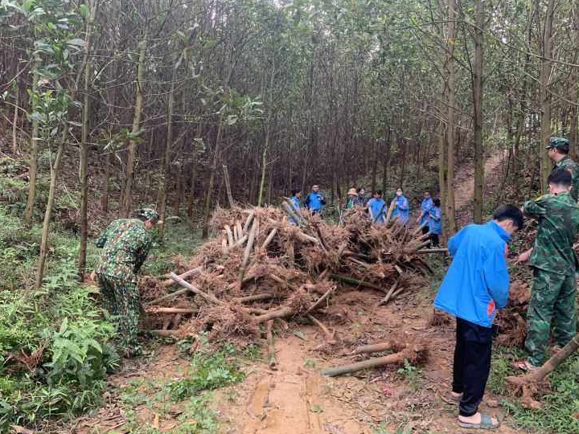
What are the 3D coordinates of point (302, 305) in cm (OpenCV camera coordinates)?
(21, 136, 584)

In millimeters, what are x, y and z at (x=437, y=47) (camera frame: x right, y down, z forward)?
(3876, -4411, 10003)

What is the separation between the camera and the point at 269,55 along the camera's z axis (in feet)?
47.9

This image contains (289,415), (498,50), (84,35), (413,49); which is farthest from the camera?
(498,50)

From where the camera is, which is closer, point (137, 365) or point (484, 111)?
point (137, 365)

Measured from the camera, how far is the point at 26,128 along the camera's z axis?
12831 mm

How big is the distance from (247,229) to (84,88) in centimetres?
338

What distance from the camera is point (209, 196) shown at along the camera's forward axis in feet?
40.4

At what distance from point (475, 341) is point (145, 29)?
8149mm

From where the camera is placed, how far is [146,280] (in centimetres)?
605

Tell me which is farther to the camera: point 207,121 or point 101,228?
point 207,121

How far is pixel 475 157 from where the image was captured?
675 cm

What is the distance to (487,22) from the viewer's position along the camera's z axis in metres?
6.28

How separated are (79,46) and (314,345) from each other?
16.9 feet

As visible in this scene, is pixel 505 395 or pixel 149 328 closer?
pixel 505 395

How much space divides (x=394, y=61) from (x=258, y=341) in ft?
22.0

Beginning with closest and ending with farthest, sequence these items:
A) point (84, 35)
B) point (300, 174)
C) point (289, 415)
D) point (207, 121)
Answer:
point (289, 415) < point (84, 35) < point (207, 121) < point (300, 174)

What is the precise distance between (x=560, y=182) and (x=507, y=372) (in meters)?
2.15

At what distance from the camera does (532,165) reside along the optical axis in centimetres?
1433

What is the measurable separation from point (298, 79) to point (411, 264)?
10934 millimetres

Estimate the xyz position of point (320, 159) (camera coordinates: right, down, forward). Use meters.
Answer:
(1.71, -3.15, 21.09)

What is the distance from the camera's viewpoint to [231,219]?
7.57 metres

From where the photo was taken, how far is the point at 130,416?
11.7 feet
